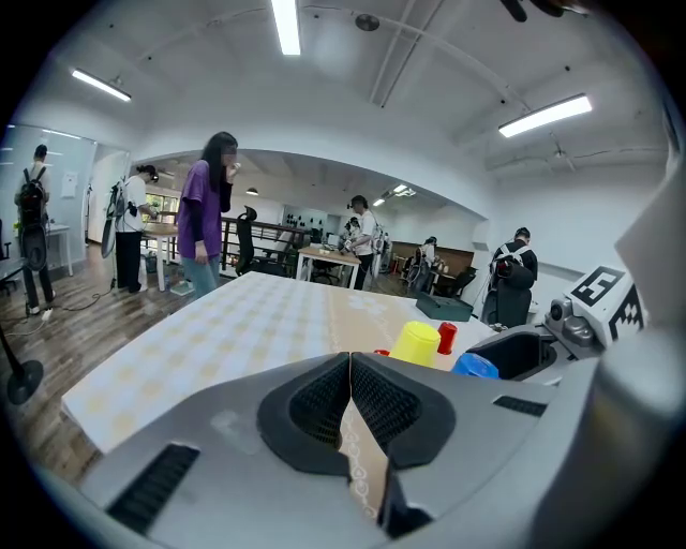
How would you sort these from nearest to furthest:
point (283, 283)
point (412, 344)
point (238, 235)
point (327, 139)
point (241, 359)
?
1. point (412, 344)
2. point (241, 359)
3. point (283, 283)
4. point (238, 235)
5. point (327, 139)

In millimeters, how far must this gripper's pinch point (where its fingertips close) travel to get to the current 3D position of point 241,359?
259

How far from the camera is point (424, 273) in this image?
337.4cm

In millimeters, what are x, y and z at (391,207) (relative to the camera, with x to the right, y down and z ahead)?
(1466, -2172, 4974)

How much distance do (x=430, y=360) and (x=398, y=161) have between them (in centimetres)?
281.4

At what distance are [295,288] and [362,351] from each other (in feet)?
1.312

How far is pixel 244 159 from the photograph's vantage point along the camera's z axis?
3.682 m

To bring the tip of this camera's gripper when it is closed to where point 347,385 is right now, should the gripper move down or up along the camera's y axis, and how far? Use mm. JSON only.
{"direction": "down", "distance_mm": 23}

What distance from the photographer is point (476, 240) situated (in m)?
2.748

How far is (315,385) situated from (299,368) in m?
0.016

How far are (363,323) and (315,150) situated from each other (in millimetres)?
2530

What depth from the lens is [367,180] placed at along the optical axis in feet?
14.539

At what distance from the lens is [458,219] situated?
3360mm

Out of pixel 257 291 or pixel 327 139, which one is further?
pixel 327 139

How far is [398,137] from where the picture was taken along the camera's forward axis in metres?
2.045

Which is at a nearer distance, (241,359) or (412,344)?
(412,344)

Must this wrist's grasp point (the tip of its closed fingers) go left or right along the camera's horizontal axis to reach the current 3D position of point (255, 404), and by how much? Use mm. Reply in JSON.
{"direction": "left", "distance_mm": 41}

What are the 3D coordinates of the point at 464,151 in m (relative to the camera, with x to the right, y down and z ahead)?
(2.172, -2.255, 2.146)

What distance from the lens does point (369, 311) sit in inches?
22.93

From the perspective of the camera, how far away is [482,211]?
2.451 metres

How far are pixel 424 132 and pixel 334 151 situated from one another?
1.592 metres

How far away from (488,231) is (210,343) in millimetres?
3885

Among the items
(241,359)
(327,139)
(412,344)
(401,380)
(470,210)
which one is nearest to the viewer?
(401,380)

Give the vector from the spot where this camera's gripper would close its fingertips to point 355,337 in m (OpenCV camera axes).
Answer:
(0.013, 0.115, 0.296)

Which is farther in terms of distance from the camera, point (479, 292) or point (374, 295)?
point (479, 292)

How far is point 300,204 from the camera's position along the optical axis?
4.540 metres

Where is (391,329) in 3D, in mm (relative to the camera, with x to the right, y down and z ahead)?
(141, 179, 483)
